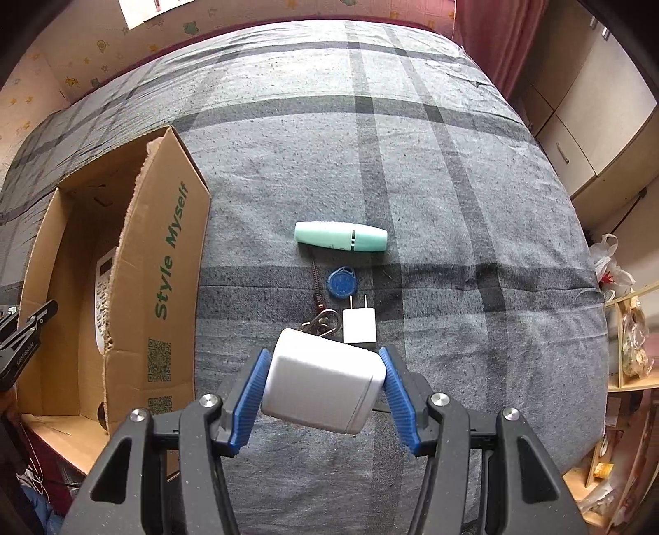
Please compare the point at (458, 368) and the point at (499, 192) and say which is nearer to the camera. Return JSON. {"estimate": "point at (458, 368)"}
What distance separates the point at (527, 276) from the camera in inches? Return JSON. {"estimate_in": 8.9}
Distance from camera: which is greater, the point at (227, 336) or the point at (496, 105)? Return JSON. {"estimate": "point at (496, 105)"}
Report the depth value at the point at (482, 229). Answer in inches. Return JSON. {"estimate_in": 9.5}
